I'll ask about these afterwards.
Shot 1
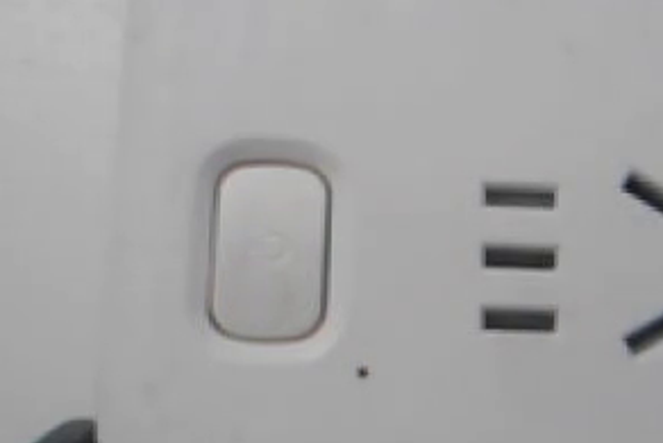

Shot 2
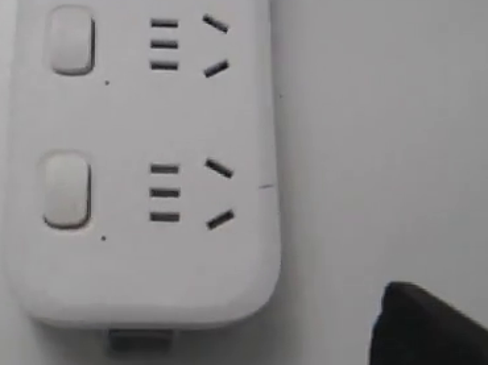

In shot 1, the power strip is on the right.
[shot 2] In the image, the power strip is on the left.
